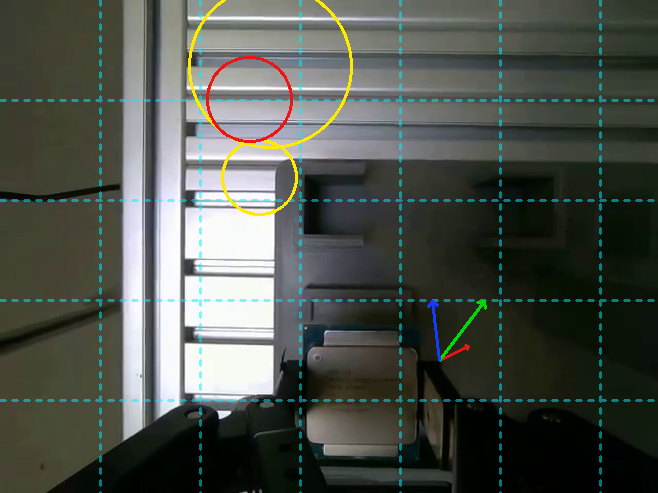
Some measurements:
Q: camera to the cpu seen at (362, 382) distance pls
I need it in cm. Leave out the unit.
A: 15.4
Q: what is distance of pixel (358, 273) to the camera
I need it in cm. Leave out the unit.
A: 22.6
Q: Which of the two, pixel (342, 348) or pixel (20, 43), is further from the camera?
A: pixel (20, 43)
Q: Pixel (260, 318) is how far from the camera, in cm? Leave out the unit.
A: 23.5
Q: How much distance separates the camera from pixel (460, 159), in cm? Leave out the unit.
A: 22.8
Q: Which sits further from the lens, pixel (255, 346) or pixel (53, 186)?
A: pixel (53, 186)
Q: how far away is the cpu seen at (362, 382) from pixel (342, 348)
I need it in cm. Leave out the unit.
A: 1.5
